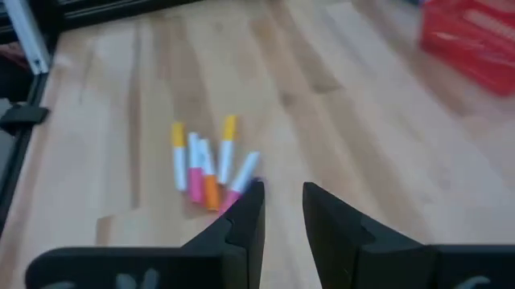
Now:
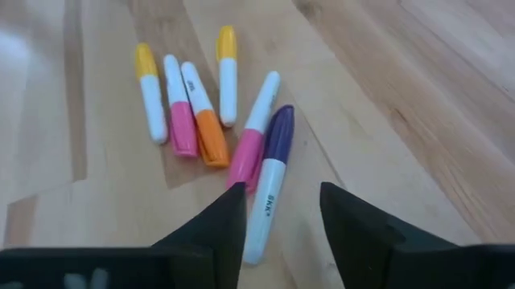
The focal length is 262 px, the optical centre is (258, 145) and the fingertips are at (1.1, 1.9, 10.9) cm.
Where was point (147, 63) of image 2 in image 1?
[178, 137]
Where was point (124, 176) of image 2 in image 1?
[161, 209]
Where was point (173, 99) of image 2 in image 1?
[192, 165]
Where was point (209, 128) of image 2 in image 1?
[211, 186]
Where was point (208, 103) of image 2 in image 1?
[211, 170]
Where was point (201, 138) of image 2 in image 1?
[206, 192]
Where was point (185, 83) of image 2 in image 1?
[200, 155]
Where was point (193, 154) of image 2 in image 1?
[200, 202]
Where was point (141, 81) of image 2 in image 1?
[174, 149]
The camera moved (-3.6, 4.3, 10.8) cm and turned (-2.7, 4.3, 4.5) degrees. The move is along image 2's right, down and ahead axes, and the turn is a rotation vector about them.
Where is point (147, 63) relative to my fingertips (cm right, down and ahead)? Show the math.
In image 1: (178, 137)
Lens distortion: small
Without the rotation = (178, 137) rotated by (2.7, -4.3, -4.5) degrees = (155, 132)
Disparity in y = 132 − 63 = 69 px
Pixels from centre = 132 − 145 = -13 px
Depth = (focal length × move down − pixels from centre × move ahead) ÷ disparity = (262 × 4.3 − (-13) × 10.8) ÷ 69 = (1126.6 − (-140.4)) ÷ 69 = 1267 ÷ 69 = 18.4 cm
Right of the camera = (x − centre x) × depth ÷ focal length = (147 − 258) × 18.4 ÷ 262 = -7.8 cm
Down from the camera = (y − centre y) × depth ÷ focal length = (63 − 145) × 18.4 ÷ 262 = -5.8 cm
Offset = (right, down, depth) − fingertips = (-7.8, -5.8, 18.4) − (1.1, 1.9, 10.9) = (-8.9, -7.7, 7.5) cm
Between the fingers? no
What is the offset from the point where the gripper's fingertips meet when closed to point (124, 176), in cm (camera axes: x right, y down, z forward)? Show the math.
In image 1: (161, 209)
Lens distortion: small
Without the rotation = (161, 209) rotated by (2.7, -4.3, -4.5) degrees = (144, 206)
Disparity in y = 206 − 176 = 30 px
Pixels from centre = 206 − 145 = 61 px
Depth = (focal length × move down − pixels from centre × move ahead) ÷ disparity = (262 × 4.3 − 61 × 10.8) ÷ 30 = (1126.6 − 658.8) ÷ 30 = 467.8 ÷ 30 = 15.6 cm
Right of the camera = (x − centre x) × depth ÷ focal length = (124 − 258) × 15.6 ÷ 262 = -8.0 cm
Down from the camera = (y − centre y) × depth ÷ focal length = (176 − 145) × 15.6 ÷ 262 = 1.8 cm
Offset = (right, down, depth) − fingertips = (-8.0, 1.8, 15.6) − (1.1, 1.9, 10.9) = (-9.1, -0.1, 4.7) cm
Between the fingers? no
